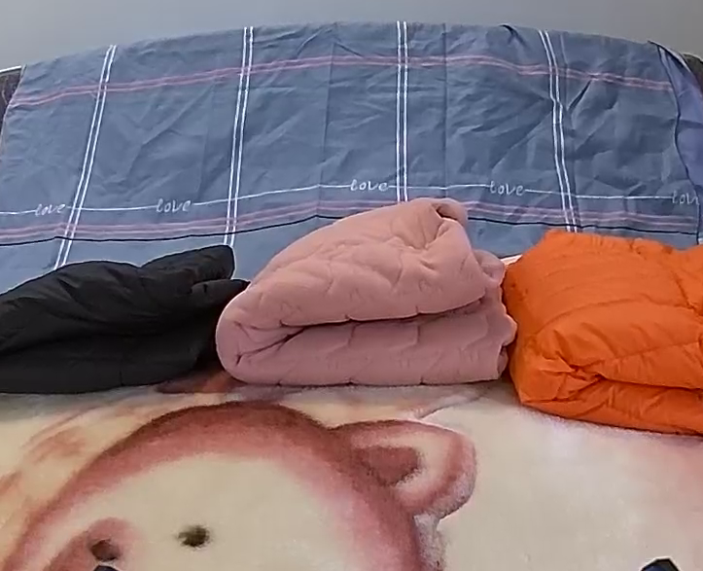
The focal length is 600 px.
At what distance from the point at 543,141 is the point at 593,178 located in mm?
120

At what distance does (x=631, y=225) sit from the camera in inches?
40.97

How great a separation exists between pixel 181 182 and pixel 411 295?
797mm

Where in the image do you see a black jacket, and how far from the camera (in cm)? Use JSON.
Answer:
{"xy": [94, 328], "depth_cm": 45.1}

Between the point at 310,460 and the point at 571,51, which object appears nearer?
the point at 310,460

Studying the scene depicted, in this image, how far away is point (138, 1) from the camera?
4.158 feet

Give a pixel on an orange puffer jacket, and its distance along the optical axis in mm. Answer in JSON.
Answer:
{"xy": [660, 338], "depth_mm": 382}

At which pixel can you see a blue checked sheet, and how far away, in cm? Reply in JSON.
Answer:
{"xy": [347, 125], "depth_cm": 112.8}

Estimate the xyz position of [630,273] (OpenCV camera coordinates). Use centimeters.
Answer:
(23.8, -1.7, 48.0)

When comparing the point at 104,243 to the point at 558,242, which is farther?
the point at 104,243

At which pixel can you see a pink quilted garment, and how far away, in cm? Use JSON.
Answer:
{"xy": [368, 320], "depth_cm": 45.2}

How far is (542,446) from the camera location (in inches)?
14.63

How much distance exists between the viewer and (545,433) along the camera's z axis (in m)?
0.386

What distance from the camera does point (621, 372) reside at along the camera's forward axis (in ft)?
1.260

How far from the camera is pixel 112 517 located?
0.329 m

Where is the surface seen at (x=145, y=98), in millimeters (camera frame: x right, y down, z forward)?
(-423, -398, 1157)

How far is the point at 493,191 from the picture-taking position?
1.079m

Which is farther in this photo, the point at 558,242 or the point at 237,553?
the point at 558,242

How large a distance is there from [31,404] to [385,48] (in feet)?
3.196

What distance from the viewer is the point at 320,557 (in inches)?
11.73

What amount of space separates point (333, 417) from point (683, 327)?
26.1 cm
